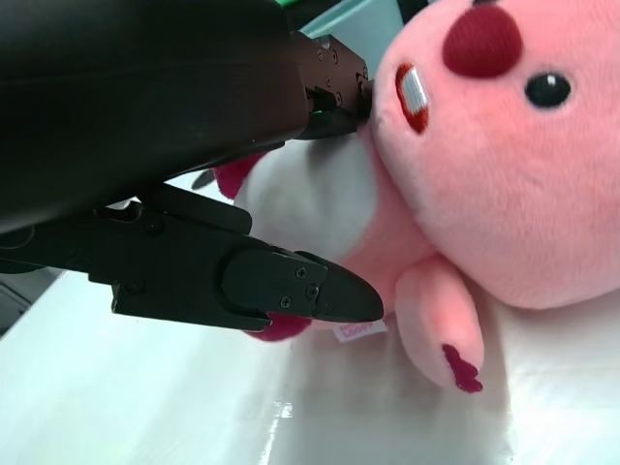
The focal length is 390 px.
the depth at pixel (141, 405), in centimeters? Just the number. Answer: 22.0
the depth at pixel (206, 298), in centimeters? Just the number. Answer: 9.0
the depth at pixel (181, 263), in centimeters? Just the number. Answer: 8.6
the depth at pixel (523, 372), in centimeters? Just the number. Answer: 13.3
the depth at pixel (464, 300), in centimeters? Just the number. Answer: 11.9
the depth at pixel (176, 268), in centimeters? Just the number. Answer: 8.6
